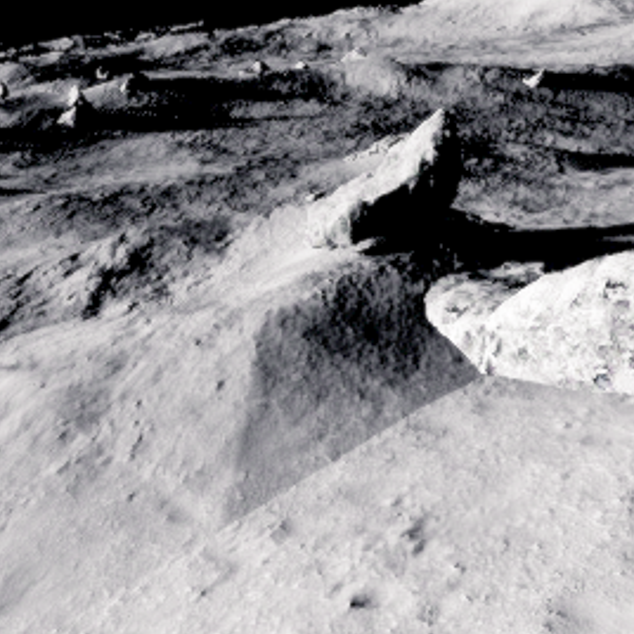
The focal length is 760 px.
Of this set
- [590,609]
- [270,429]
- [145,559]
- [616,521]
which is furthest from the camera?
[270,429]

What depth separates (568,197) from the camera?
4102 centimetres

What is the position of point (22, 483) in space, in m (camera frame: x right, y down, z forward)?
(-5.34, 3.02, 12.88)

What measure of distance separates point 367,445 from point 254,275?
11934 millimetres

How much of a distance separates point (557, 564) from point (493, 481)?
2.19 meters

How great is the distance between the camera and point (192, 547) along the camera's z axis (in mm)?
10424

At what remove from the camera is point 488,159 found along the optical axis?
5449cm

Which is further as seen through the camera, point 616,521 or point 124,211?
point 124,211

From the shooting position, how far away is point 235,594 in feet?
28.7

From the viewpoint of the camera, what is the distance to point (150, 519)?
11199 millimetres

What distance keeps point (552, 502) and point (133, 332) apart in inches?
551

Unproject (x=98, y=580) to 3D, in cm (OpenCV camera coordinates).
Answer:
(-308, 372, 997)

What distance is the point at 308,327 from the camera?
15540 mm

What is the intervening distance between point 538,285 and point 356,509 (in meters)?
5.24

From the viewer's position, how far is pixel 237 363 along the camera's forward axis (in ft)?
47.8

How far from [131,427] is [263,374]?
8.76 ft

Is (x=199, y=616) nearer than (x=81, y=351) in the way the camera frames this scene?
Yes

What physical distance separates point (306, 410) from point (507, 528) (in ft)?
16.9

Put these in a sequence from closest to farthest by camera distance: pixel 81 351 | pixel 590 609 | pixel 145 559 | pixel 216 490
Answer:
pixel 590 609 < pixel 145 559 < pixel 216 490 < pixel 81 351

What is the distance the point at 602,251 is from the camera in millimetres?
21447

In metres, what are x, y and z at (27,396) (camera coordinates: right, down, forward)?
(-6.43, 1.77, 16.00)

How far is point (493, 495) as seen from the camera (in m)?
9.49

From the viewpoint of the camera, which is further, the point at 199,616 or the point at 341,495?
the point at 341,495
